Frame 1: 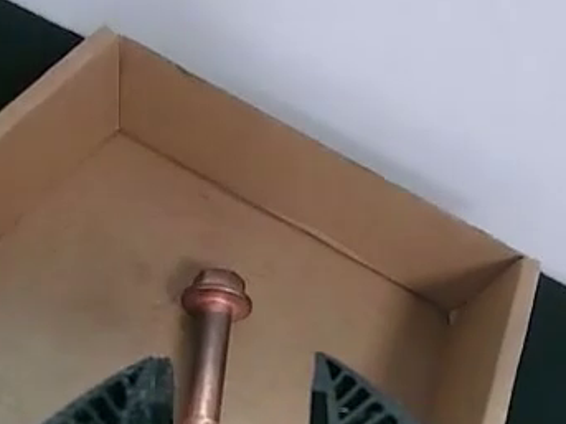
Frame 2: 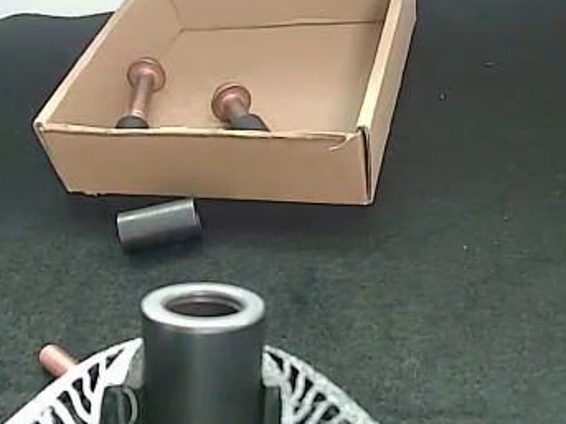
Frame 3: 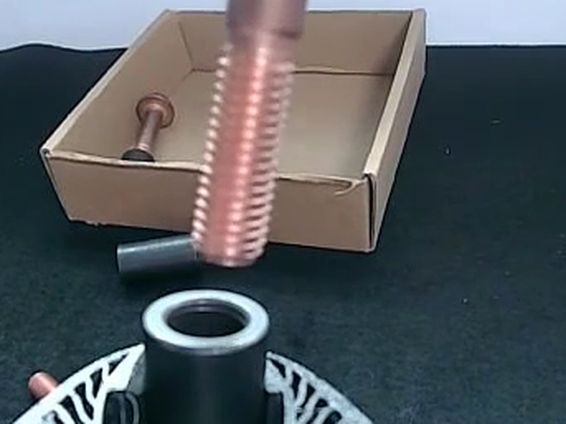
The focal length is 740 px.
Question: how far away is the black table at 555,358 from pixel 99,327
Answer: 0.178m.

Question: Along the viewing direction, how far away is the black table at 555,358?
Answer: 0.268m.

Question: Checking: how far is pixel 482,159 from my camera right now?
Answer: 0.371m.

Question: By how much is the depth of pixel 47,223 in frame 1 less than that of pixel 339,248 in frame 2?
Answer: 0.084m.

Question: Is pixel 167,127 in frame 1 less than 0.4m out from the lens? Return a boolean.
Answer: True

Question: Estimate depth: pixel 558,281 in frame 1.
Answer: 0.270m.

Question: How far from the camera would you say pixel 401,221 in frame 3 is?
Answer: 0.340m.

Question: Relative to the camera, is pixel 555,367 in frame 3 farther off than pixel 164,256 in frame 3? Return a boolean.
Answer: False

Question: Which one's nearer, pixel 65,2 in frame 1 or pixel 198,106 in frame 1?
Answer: Pixel 198,106 in frame 1.

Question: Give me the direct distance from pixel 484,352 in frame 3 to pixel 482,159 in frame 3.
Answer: 0.126m.

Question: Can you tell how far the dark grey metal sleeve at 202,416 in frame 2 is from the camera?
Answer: 0.113m.

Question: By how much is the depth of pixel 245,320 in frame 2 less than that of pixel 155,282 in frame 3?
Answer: 0.210m.

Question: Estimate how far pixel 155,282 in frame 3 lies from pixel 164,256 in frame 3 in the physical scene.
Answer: 0.014m.

